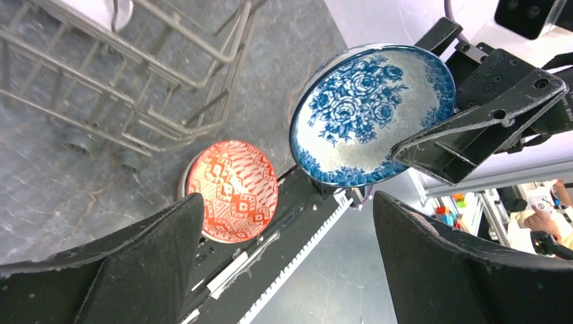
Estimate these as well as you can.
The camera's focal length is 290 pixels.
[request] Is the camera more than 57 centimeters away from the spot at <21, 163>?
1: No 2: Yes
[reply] 1: No
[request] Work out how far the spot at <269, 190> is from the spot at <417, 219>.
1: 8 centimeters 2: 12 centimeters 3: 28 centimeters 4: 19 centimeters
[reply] 3: 28 centimeters
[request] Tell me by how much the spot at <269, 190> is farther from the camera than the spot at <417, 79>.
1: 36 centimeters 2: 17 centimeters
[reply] 2: 17 centimeters
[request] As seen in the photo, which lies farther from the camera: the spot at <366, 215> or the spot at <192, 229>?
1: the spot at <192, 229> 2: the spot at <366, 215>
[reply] 2: the spot at <366, 215>
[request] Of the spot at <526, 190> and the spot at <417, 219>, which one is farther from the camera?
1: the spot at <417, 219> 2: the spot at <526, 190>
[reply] 2: the spot at <526, 190>
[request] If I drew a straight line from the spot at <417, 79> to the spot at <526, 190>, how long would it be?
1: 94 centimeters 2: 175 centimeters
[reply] 2: 175 centimeters
